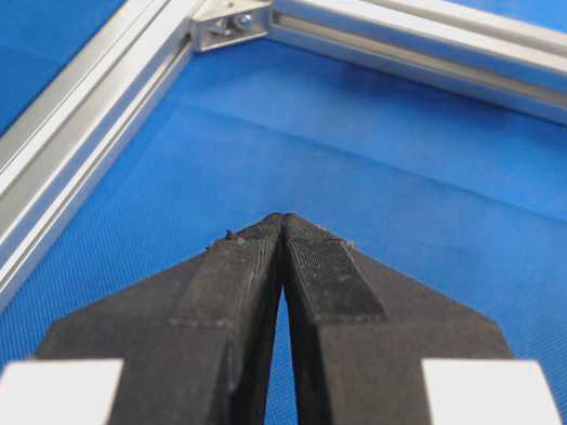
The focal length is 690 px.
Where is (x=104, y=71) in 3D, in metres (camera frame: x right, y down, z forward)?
(-0.077, -0.060, 0.294)

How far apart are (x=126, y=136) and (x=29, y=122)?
0.132 ft

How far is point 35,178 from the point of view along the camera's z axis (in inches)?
9.88

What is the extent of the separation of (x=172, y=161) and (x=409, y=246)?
10.5cm

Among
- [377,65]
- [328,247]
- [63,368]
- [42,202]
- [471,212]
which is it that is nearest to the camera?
[63,368]

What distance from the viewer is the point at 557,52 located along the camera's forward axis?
0.316 m

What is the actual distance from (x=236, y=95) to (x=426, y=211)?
104 mm

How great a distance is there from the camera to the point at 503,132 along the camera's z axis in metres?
0.317

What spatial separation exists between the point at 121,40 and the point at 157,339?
0.261 m

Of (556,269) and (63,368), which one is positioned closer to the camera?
(63,368)

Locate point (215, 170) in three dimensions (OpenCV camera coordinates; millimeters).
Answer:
(-29, -18, 292)

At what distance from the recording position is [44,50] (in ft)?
1.092

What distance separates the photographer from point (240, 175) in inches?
11.42

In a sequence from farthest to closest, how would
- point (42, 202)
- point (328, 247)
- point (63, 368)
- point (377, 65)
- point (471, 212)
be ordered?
point (377, 65) > point (471, 212) > point (42, 202) > point (328, 247) > point (63, 368)

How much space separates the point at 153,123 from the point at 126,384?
25.0 centimetres

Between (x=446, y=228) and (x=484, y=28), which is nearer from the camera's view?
(x=446, y=228)

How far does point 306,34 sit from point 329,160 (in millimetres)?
78

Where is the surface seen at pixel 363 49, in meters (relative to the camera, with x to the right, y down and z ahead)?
(0.039, -0.079, 0.334)

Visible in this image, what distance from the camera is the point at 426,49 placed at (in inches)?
12.86

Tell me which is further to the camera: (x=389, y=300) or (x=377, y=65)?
(x=377, y=65)

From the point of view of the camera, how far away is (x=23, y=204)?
9.53 inches

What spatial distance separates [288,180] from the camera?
11.44 inches

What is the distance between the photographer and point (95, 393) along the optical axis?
0.215 ft
